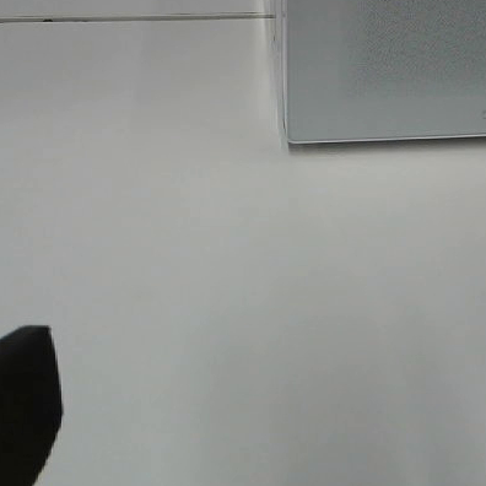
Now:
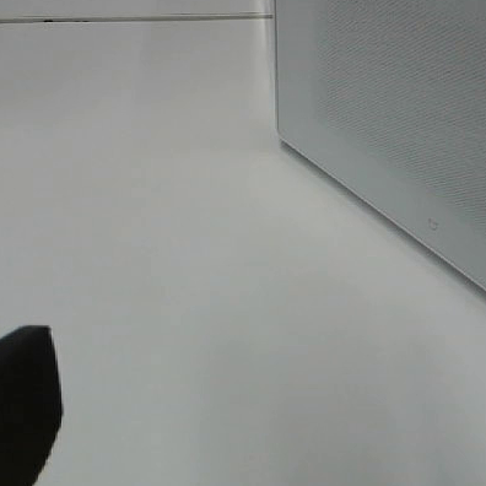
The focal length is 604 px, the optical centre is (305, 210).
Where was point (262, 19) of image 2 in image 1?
[262, 18]
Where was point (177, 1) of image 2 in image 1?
[177, 1]
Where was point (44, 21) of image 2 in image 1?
[44, 20]
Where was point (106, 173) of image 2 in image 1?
[106, 173]
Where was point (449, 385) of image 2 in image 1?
[451, 385]
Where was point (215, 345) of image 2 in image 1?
[215, 345]
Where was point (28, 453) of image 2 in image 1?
on the gripper
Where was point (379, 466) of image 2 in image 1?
[381, 466]
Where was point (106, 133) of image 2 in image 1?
[105, 132]
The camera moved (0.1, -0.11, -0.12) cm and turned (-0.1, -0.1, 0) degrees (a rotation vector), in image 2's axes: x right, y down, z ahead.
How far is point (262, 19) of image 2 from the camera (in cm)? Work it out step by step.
Match in image 1: (262, 18)
Lens distortion: small
Corrected for the turn = (262, 18) rotated by (0.1, 0.1, 0) degrees = (263, 17)
Disparity in y = 17 - 19 = -2 px, too small to triangulate
Depth ≈ 66.5 cm
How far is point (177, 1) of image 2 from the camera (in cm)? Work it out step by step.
Match in image 1: (177, 1)
Lens distortion: small
Corrected for the turn = (177, 1) rotated by (0.1, 0.1, 0) degrees = (178, 0)
Disparity in x = 178 - 177 = 1 px, too small to triangulate
Depth ≈ 68.9 cm
